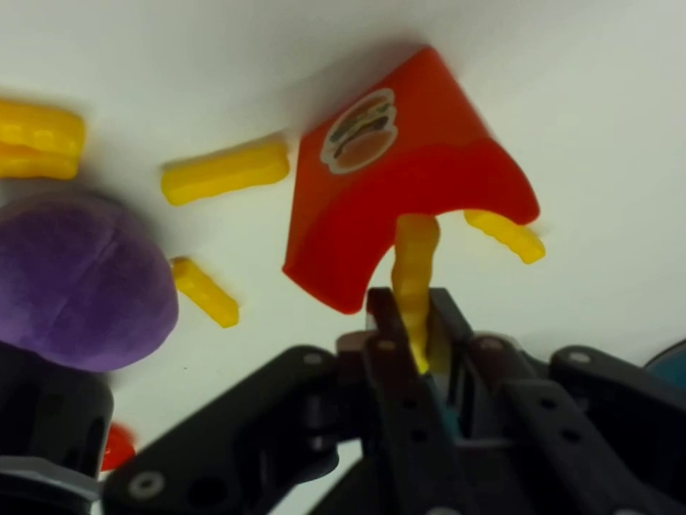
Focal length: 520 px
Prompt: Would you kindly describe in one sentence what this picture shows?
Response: A black gripper holds a yellow stick near a red container with a burger picture on it, with more yellow pieces and a rounded purple object on a white surface.

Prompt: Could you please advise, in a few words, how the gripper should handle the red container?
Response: Grip it gently by its sides.

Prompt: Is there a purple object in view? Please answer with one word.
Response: Yes

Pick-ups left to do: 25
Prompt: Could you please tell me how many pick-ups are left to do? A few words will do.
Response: 25 pick-ups

Prompt: What is the distance between the camera and the yellow stick at (416,261)? [cm]
Response: around 15.7 cm

Prompt: Distance of pixel (341,41) from the lens? [cm]
Response: around 18.4 cm

